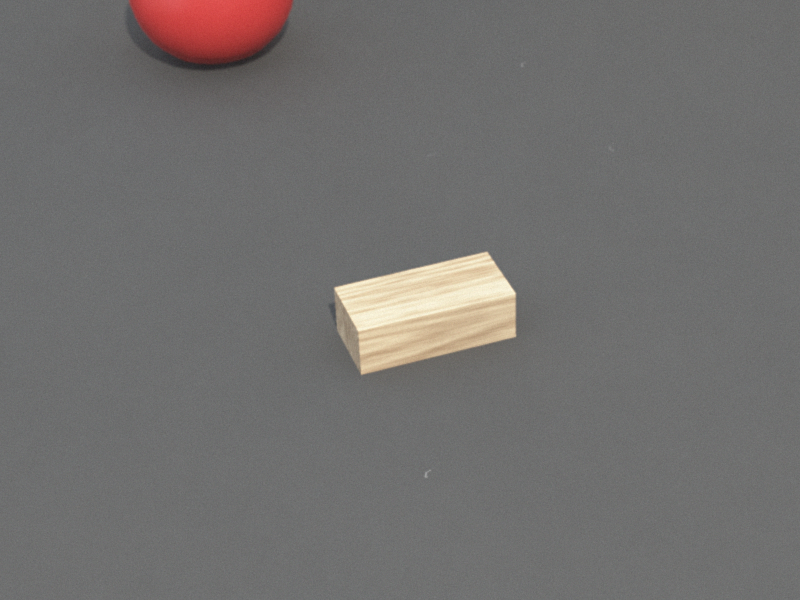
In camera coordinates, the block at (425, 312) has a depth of 581 mm.
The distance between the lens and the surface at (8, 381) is 588 mm.
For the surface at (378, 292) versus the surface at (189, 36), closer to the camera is the surface at (378, 292).
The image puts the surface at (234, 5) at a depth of 707 mm.
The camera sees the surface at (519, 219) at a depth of 648 mm.
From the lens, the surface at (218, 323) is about 608 mm away.
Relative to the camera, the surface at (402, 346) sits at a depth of 583 mm.
